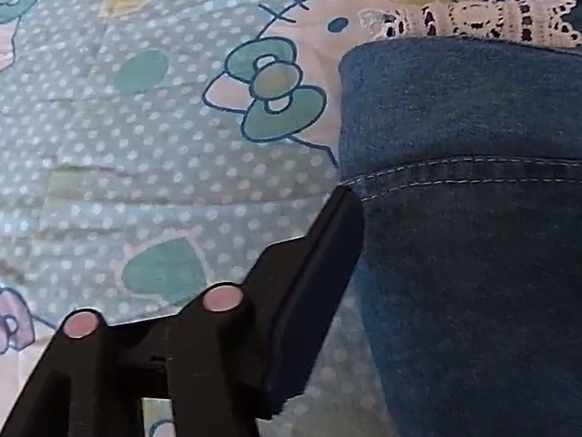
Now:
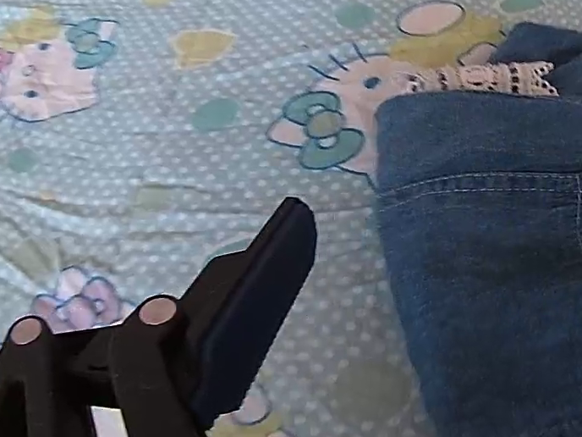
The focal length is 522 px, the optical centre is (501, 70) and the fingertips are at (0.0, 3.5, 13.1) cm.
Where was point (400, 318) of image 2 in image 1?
[373, 352]
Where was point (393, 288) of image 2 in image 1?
[363, 314]
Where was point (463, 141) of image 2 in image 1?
[460, 114]
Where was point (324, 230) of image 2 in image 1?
[273, 226]
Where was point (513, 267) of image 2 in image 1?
[534, 293]
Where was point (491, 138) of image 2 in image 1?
[499, 111]
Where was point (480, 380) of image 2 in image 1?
out of view
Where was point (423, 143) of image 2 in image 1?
[403, 113]
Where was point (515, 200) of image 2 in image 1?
[533, 195]
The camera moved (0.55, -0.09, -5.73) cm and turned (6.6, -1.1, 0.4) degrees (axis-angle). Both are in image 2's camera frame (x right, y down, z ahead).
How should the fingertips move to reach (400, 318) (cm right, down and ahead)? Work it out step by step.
Same point in image 1: (373, 352)
Lens distortion: noticeable, but triangulation still works here
Without the rotation = (373, 352) rotated by (-6.6, 1.1, -0.4) degrees = (377, 435)
Parallax in y = 435 - 318 = 117 px
Pixels from centre = 435 - 70 = 365 px
Depth = (focal length × move down - pixels from centre × move ahead) / parallax = (522 × (-0.09) - 365 × (-5.73)) / 117 = (-46.98 - (-2091.45)) / 117 = 2044.47 / 117 = 17.5 cm
Right of the camera ≈ -3.7 cm
Down from the camera ≈ 9.2 cm
Offset = (right, down, depth) - fingertips = (-3.7, 9.2, 17.5) - (0.0, 3.5, 13.1) = (-3.7, 5.7, 4.4) cm
Between the fingers? no
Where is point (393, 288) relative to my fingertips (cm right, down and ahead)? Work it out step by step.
Same point in image 1: (363, 314)
Lens distortion: noticeable, but triangulation still works here
Without the rotation = (363, 314) rotated by (-6.6, 1.1, -0.4) degrees = (367, 391)
Parallax in y = 391 - 288 = 103 px
Pixels from centre = 391 - 70 = 321 px
Depth = (focal length × move down - pixels from centre × move ahead) / parallax = (522 × (-0.09) - 321 × (-5.73)) / 103 = (-46.98 - (-1839.33)) / 103 = 1792.35 / 103 = 17.4 cm
Right of the camera ≈ -3.9 cm
Down from the camera ≈ 7.9 cm
Offset = (right, down, depth) - fingertips = (-3.9, 7.9, 17.4) - (0.0, 3.5, 13.1) = (-3.9, 4.4, 4.3) cm
Between the fingers? no
